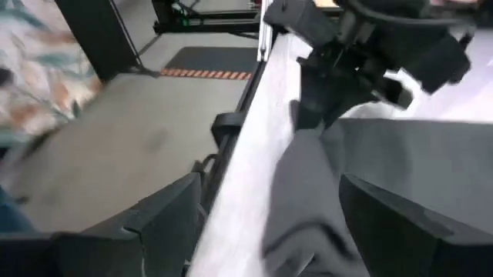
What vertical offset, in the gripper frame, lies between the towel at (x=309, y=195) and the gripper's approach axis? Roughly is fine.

down: 0.08 m

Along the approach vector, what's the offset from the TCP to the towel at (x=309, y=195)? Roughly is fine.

roughly 0.10 m

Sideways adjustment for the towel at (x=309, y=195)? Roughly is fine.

right: 0.05 m

